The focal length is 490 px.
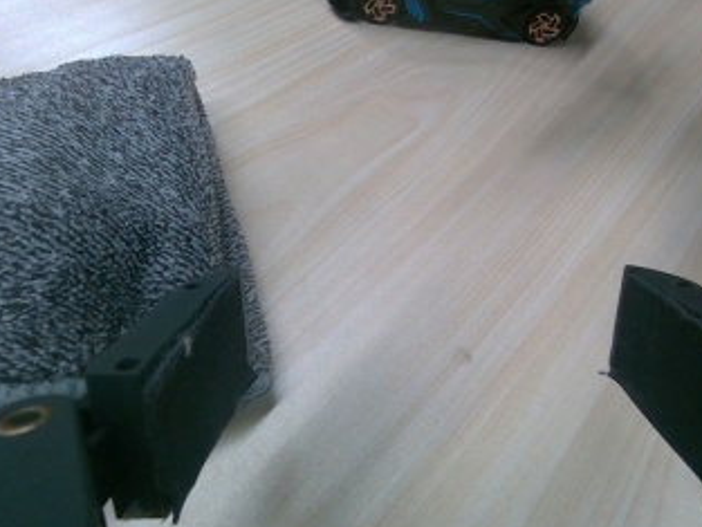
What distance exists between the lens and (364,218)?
0.624 ft

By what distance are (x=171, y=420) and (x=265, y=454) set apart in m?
0.075

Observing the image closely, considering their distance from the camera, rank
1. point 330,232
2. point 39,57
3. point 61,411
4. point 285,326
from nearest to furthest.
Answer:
point 61,411 → point 285,326 → point 330,232 → point 39,57

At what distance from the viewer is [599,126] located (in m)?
0.228

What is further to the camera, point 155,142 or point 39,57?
point 39,57

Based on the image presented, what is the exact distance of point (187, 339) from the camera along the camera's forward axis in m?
0.079

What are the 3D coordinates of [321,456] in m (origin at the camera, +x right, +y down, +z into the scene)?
(-0.008, 0.056, 0.142)

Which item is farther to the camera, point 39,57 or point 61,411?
point 39,57

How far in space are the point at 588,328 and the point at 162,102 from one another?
16.7 cm

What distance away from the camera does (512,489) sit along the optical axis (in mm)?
139

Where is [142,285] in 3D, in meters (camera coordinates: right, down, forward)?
(-0.057, 0.006, 0.137)

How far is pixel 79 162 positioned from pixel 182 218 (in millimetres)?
31

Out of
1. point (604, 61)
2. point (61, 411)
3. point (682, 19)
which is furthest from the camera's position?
point (682, 19)

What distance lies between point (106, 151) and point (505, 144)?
16.0cm

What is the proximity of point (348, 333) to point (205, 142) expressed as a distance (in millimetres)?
83

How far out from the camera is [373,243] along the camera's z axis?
7.24 inches

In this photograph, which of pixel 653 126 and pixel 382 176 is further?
pixel 653 126

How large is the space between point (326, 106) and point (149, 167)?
0.098 m

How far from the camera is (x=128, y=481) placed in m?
0.071

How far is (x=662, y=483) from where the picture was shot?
5.56 inches

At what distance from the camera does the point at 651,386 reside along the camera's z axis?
7.3cm

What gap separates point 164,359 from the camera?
74mm

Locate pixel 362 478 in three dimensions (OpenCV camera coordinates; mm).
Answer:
(3, 62, 140)
